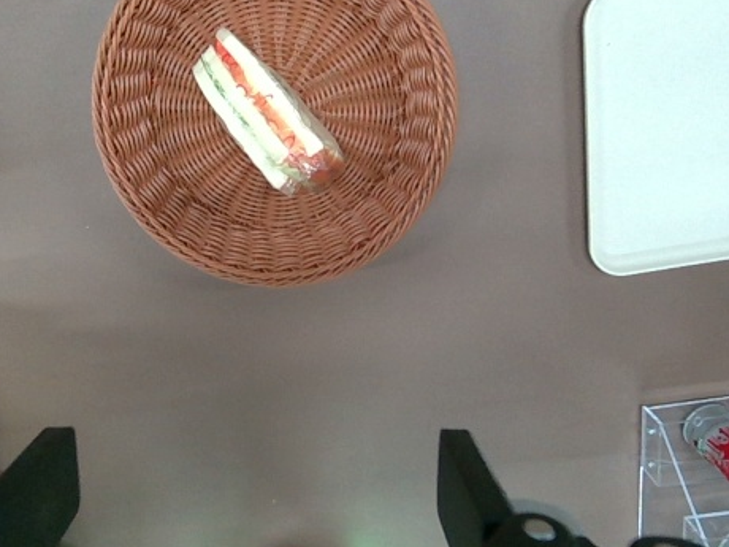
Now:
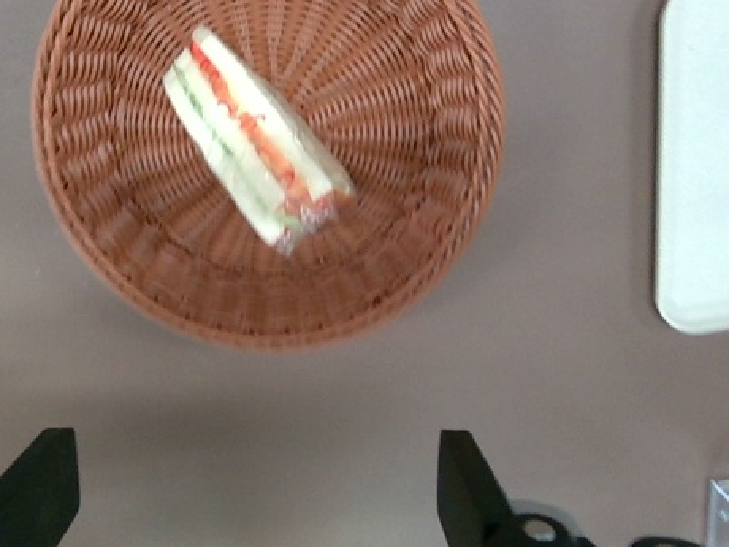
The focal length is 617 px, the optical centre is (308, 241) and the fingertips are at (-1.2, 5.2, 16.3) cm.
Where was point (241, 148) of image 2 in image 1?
[254, 119]
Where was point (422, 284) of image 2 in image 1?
[396, 231]
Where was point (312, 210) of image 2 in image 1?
[309, 163]
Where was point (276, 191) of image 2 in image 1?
[281, 149]
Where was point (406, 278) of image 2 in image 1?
[383, 226]
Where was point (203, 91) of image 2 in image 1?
[225, 77]
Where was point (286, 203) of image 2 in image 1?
[289, 158]
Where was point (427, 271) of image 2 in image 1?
[399, 220]
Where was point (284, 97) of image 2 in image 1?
[287, 82]
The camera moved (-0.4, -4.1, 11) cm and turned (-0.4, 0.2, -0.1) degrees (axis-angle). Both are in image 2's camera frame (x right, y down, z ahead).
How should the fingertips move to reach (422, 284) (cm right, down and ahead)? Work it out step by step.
In image 1: (396, 231)
Lens distortion: small
Corrected for the turn = (396, 231) rotated by (0.4, -0.2, 0.1) degrees = (394, 227)
Disparity in y = 227 - 284 = -57 px
Pixels from centre = 227 - 241 = -14 px
Depth = (focal length × move down - pixels from centre × move ahead) / disparity = (617 × (-4.1) - (-14) × 11) / (-57) = (-2529.7 - (-154)) / (-57) = -2375.7 / (-57) = 41.7 cm
Right of the camera = (x - centre x) × depth / focal length = (422 - 308) × 41.7 / 617 = 7.7 cm
Down from the camera = (y - centre y) × depth / focal length = (284 - 241) × 41.7 / 617 = 2.9 cm
From the fingertips = (right, down, depth) - fingertips = (7.7, 2.9, 41.7) - (-1.2, 5.2, 16.3) = (8.9, -2.3, 25.4) cm
Between the fingers? no
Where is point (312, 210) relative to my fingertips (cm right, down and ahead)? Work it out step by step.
In image 1: (309, 163)
Lens distortion: small
Corrected for the turn = (309, 163) rotated by (0.4, -0.2, 0.1) degrees = (307, 159)
Disparity in y = 159 - 210 = -51 px
Pixels from centre = 159 - 241 = -82 px
Depth = (focal length × move down - pixels from centre × move ahead) / disparity = (617 × (-4.1) - (-82) × 11) / (-51) = (-2529.7 - (-902)) / (-51) = -1627.7 / (-51) = 31.9 cm
Right of the camera = (x - centre x) × depth / focal length = (312 - 308) × 31.9 / 617 = 0.2 cm
Down from the camera = (y - centre y) × depth / focal length = (210 - 241) × 31.9 / 617 = -1.6 cm
From the fingertips = (right, down, depth) - fingertips = (0.2, -1.6, 31.9) - (-1.2, 5.2, 16.3) = (1.4, -6.8, 15.6) cm
Between the fingers? no
